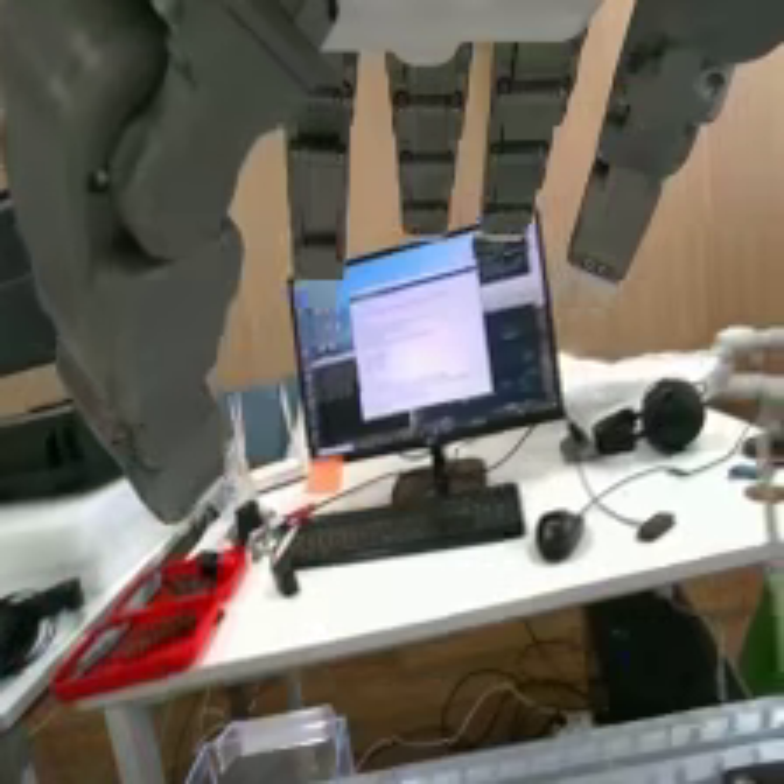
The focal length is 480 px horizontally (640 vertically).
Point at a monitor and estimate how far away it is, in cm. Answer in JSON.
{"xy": [425, 344], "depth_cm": 99.9}
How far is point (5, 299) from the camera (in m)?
1.16
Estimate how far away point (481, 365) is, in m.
0.98
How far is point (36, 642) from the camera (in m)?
0.79
